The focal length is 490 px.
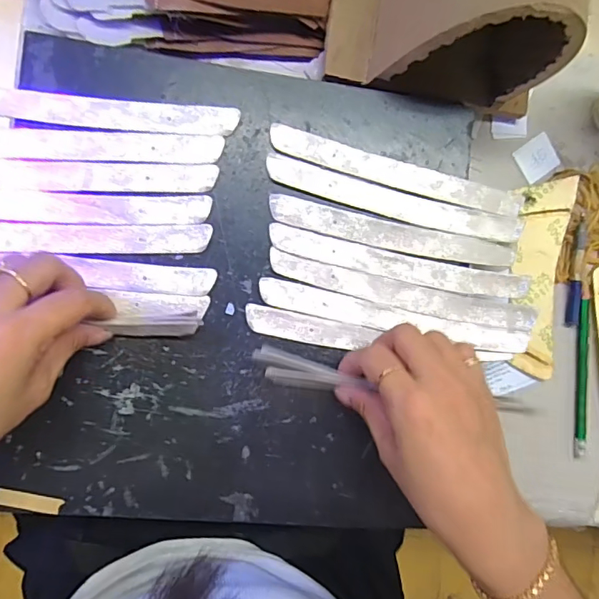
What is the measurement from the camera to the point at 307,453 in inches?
13.22

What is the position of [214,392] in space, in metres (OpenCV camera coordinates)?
(-0.057, 0.063, 0.328)

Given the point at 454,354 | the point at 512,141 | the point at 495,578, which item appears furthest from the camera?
the point at 512,141

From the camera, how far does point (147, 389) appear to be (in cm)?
32.3

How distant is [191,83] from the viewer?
1.059 ft

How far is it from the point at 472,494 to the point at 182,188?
25.0 centimetres

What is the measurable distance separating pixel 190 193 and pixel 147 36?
0.119 meters

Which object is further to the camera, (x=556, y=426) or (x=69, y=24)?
(x=556, y=426)

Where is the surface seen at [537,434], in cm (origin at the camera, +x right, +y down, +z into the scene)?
(19.8, 11.2, 40.6)

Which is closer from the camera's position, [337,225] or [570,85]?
[337,225]

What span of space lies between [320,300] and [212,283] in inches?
2.88

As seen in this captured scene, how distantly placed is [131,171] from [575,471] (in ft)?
1.368

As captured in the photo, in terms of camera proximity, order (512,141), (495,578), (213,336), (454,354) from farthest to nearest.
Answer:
(512,141), (213,336), (454,354), (495,578)

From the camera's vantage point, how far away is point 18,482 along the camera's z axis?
0.313 m

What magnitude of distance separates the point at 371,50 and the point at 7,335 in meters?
0.300

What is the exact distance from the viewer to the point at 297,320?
1.091 feet

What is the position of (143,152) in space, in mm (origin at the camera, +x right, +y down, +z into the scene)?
(-101, -95, 317)

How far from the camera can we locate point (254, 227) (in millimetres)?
329

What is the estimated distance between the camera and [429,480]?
259 millimetres

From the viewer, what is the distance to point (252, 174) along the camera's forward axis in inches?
12.93

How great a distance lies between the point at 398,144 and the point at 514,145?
0.124 m

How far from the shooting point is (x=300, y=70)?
1.227 ft
